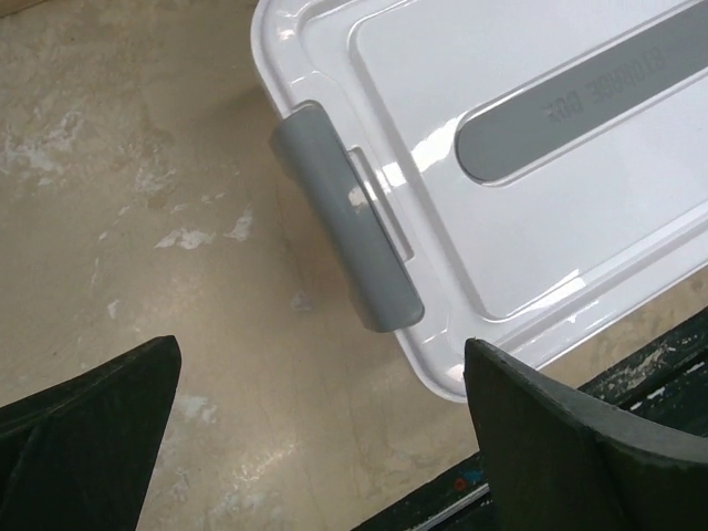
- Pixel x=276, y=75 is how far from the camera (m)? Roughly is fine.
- Roughly 0.20 m.
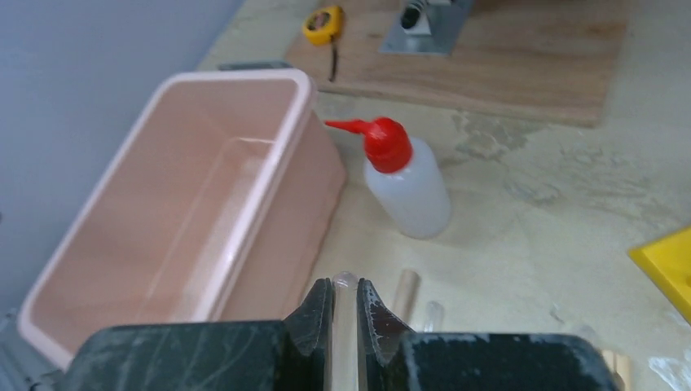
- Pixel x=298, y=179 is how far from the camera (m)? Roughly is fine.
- Roughly 0.32 m.
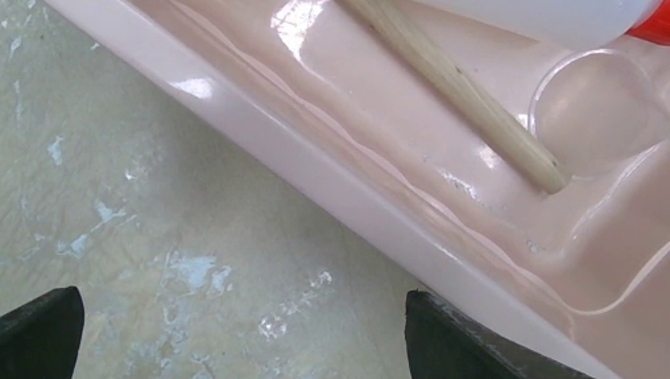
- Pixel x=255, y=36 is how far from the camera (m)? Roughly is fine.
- Roughly 0.26 m.
